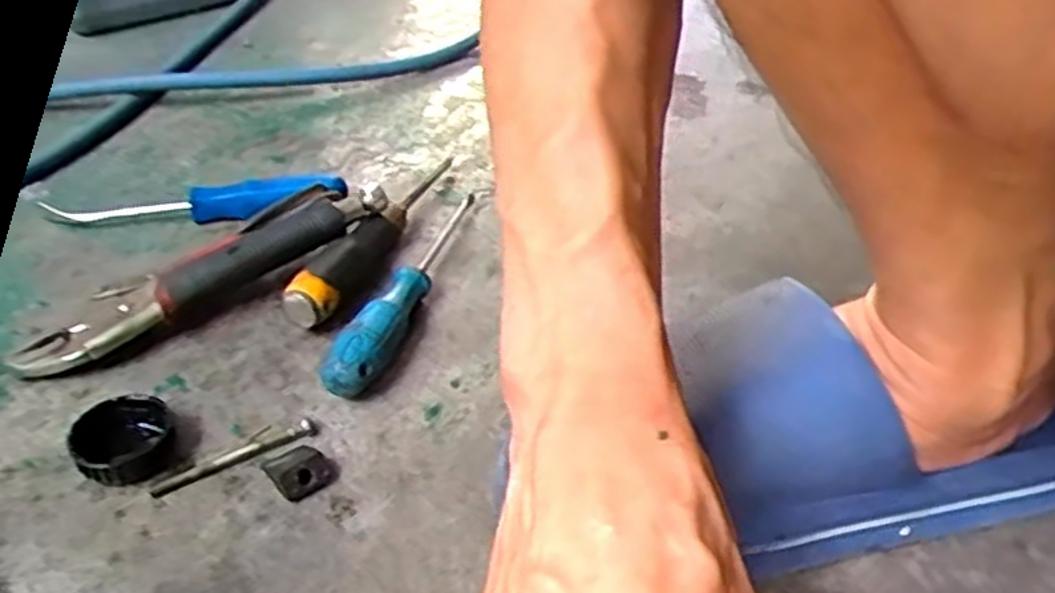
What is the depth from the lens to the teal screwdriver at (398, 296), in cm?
51.2
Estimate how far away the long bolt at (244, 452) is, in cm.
41.5
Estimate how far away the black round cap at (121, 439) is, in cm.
41.4
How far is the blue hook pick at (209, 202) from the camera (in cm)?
57.5
